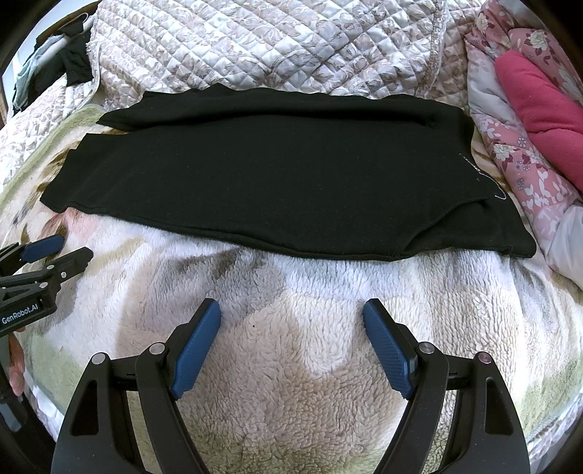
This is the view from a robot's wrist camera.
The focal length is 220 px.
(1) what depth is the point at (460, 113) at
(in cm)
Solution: Around 19.3 centimeters
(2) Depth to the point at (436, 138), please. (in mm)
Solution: Around 188 millimeters
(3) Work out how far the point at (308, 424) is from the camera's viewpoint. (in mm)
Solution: Around 76 millimeters
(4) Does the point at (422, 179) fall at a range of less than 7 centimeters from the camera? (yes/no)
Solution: No
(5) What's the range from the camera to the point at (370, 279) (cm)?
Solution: Around 12.0 centimeters
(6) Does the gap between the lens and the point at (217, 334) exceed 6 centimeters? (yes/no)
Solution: Yes
